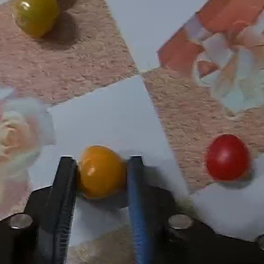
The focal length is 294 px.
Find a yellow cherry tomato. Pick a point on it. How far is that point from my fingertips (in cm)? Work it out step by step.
Where the fingertips would meet: at (100, 165), depth ≈ 13.1 cm
Yellow cherry tomato: at (100, 171), depth ≈ 11.3 cm
Ahead = object depth − fingertip depth = 11.3 − 13.1 = -1.8 cm
Right of the fingertips ≈ 0.0 cm
Down from the fingertips ≈ -0.2 cm
Straight-line distance = √(ahead² + right² + down²) = √((-1.8)² + 0.0² + (-0.2)²) = 1.8 cm
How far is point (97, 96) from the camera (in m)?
0.138
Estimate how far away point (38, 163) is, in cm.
12.8
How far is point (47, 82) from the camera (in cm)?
13.8
